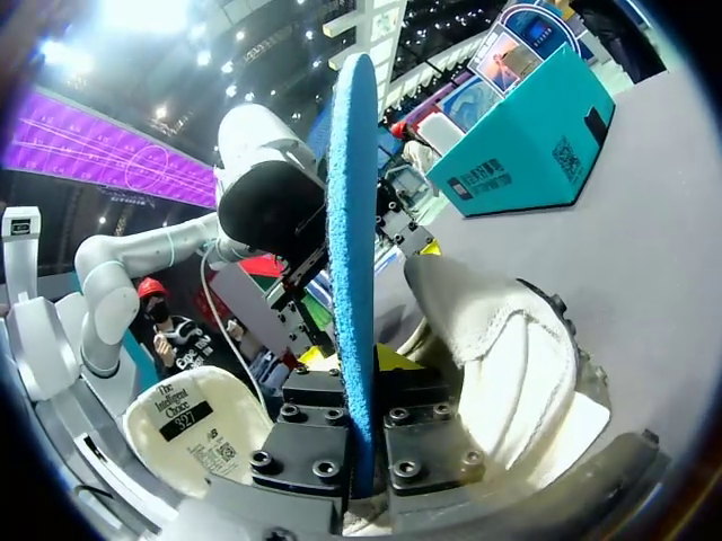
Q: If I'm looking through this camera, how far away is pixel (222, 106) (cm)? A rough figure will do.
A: 410 cm
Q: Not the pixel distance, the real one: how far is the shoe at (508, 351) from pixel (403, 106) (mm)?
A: 8920 mm
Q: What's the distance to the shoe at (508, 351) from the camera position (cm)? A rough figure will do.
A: 6 cm
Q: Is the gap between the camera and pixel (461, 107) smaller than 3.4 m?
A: no
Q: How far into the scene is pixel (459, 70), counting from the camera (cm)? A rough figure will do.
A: 617 cm
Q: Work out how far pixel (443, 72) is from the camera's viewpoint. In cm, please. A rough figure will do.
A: 628 cm
